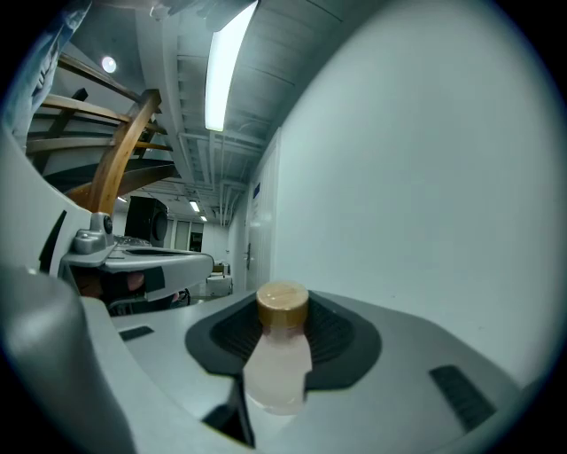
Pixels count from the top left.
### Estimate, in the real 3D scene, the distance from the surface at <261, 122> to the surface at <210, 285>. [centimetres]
326.3

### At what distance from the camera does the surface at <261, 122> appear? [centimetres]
117.4

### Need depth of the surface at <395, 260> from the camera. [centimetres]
20.9

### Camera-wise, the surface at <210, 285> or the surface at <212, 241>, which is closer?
surface at <210, 285>

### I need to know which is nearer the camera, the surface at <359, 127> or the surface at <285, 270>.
surface at <359, 127>

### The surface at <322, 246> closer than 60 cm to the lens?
Yes.

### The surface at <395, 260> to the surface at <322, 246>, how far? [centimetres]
21.6

